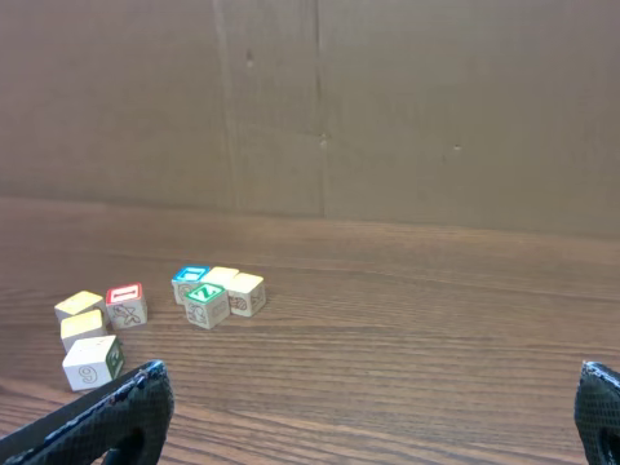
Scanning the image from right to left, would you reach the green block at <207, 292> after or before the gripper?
After

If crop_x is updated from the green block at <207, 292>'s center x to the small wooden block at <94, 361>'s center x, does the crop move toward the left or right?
Left

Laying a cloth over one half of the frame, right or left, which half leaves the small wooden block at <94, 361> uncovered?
Right

